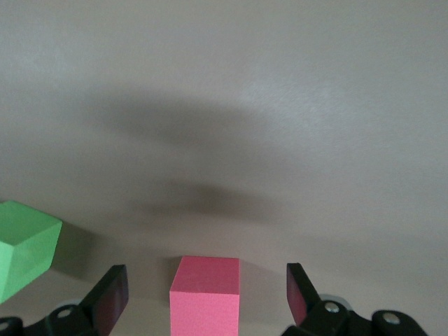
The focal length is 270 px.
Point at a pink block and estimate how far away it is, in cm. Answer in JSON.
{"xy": [204, 292], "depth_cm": 23.0}
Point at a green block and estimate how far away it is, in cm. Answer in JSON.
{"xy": [30, 231], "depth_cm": 25.2}
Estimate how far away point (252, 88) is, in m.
0.25
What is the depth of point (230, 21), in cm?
23.9
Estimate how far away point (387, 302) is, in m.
0.28
